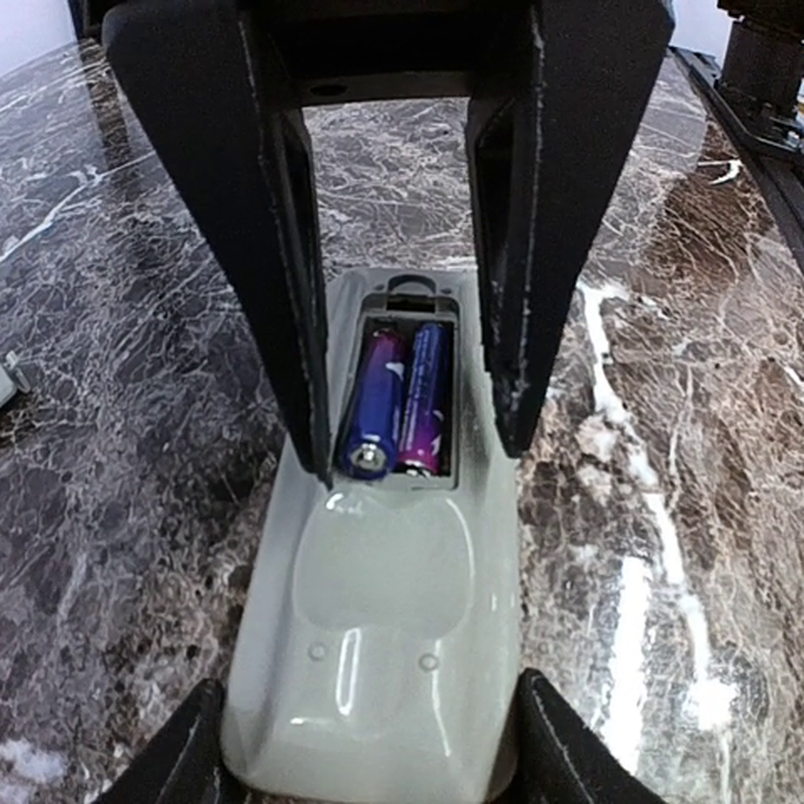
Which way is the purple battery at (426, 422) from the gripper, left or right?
Hmm, right.
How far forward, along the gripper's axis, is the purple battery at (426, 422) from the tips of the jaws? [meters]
The purple battery at (426, 422): 0.040 meters.
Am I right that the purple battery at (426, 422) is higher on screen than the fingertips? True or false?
True.
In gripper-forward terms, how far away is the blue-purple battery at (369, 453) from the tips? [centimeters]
3.1 centimeters forward.
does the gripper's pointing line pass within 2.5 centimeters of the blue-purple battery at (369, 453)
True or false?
false
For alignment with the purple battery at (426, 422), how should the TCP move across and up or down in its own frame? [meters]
You'd move 0.011 meters right and 0.038 meters up.
